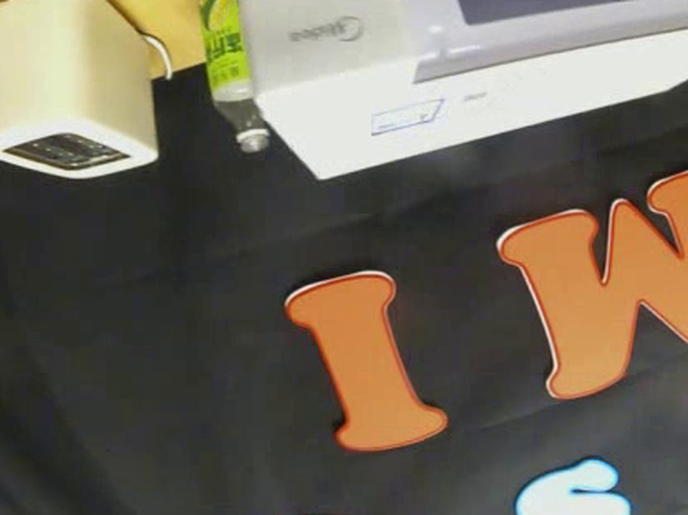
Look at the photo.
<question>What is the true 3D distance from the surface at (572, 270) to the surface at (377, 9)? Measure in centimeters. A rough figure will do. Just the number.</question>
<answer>57</answer>
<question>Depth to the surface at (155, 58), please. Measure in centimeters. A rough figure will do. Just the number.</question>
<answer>65</answer>
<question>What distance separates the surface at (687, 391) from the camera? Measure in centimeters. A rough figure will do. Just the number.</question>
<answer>68</answer>
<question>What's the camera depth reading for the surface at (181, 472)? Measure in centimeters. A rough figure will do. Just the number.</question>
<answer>78</answer>
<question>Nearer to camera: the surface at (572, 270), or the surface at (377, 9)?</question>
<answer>surface at (377, 9)</answer>
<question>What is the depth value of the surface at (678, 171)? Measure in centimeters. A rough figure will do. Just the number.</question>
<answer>65</answer>
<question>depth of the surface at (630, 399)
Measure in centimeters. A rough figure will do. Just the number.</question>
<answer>69</answer>
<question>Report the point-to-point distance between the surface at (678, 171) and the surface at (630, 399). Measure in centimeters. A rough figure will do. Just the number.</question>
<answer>41</answer>
